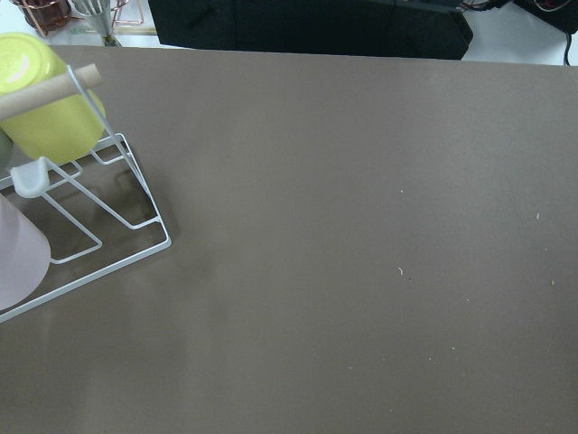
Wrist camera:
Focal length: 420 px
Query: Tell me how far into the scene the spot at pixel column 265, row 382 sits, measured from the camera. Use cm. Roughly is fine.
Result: 37cm.
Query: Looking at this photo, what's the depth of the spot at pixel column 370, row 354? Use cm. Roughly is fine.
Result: 38cm.
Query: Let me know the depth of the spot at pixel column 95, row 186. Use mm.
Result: 421mm.
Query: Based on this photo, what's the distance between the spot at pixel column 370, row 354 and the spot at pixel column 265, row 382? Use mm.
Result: 98mm.
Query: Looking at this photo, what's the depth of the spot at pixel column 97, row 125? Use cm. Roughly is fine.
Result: 35cm.
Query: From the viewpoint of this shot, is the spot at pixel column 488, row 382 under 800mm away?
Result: Yes.
